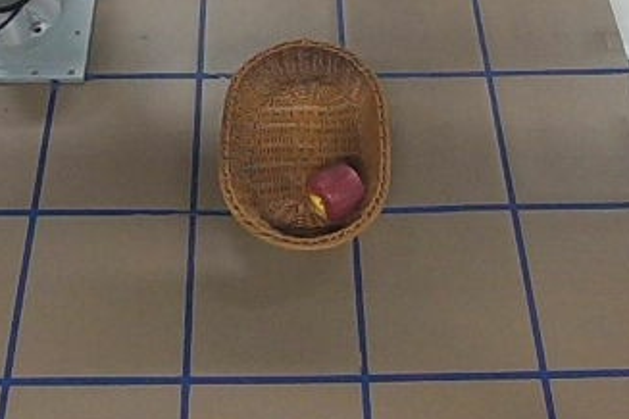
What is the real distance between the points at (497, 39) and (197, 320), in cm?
68.5
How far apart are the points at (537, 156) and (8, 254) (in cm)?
81.5
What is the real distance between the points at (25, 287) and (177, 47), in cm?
45.5
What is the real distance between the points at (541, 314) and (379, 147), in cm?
32.0
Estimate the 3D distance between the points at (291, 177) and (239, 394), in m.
0.32
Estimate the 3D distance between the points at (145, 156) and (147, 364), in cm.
31.4
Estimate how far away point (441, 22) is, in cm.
123.3
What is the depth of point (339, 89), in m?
1.15
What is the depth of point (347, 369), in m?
0.95
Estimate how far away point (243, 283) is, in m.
1.01
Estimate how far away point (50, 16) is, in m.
1.18
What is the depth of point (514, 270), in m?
1.02
